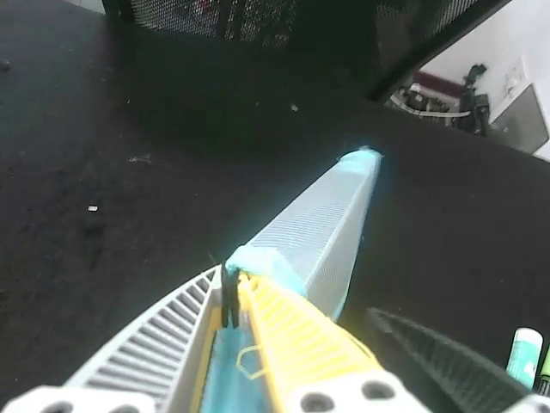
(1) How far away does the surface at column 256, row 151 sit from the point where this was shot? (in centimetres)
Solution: About 38.4 cm.
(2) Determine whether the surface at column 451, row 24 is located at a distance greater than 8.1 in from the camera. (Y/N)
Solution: Y.
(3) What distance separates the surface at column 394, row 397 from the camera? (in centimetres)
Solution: The surface at column 394, row 397 sits about 7.2 cm away.
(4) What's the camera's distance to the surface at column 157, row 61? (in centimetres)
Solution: Maybe 42.0 cm.
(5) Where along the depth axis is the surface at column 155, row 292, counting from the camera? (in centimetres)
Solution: 29.7 cm from the camera.
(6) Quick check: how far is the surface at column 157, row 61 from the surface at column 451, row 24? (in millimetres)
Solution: Around 322 mm.
